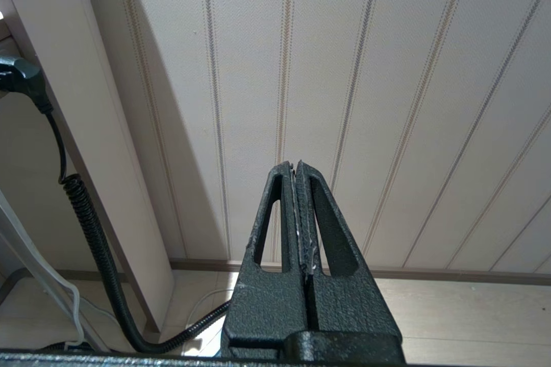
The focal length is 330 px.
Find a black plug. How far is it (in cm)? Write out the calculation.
Pixel: (17, 77)
Edges: (17, 92), (33, 65)
Apparent size = √((33 − 17)² + (92 − 65)²) = 31 px
True size ≈ 3.2 cm
Distance from the camera = focal length × true size ÷ apparent size = 330 × 3.2 ÷ 31 = 34.1 cm
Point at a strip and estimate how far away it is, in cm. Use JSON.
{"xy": [518, 37], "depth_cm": 45.7}
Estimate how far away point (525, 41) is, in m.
0.46
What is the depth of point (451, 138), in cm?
57.2
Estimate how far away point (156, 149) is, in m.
0.65
